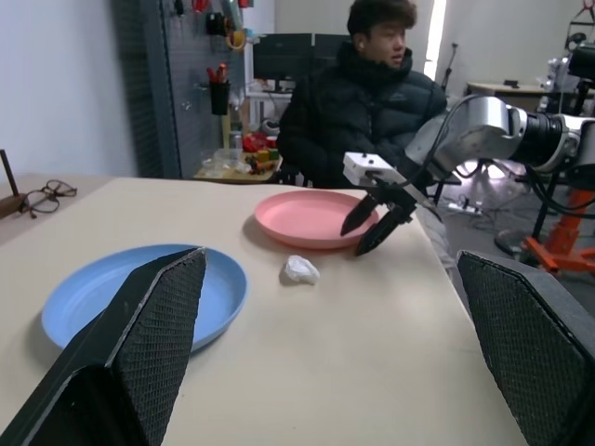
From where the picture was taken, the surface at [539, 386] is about 6.9 centimeters away.
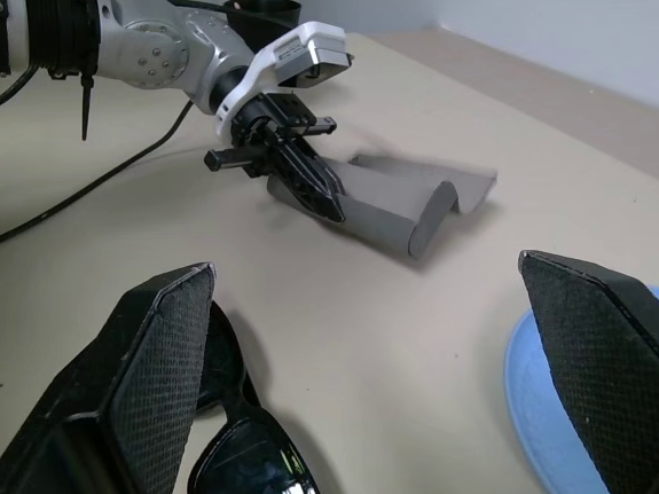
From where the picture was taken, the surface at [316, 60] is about 31.1 centimeters away.
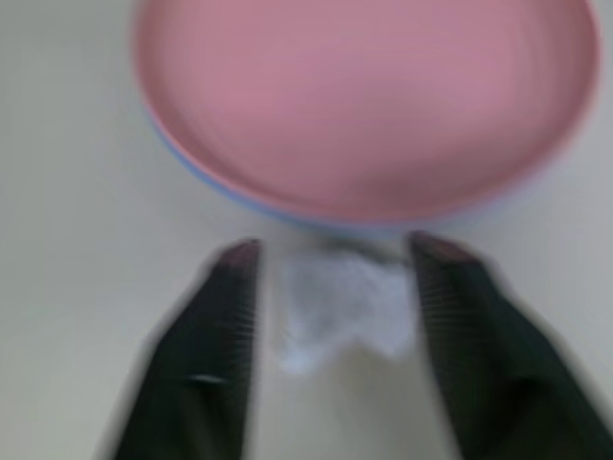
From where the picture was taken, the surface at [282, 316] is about 15.3 centimeters away.
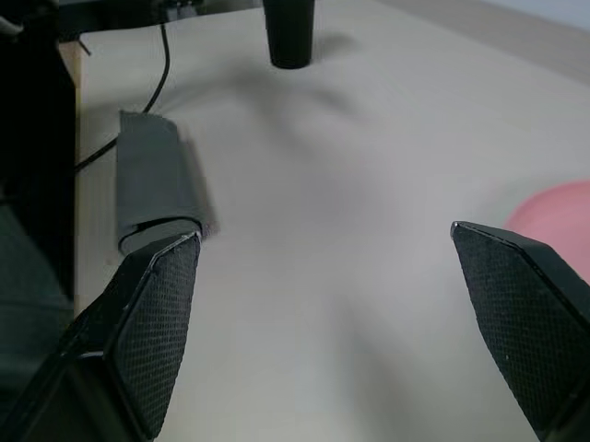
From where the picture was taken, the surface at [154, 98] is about 45.3 centimeters away.
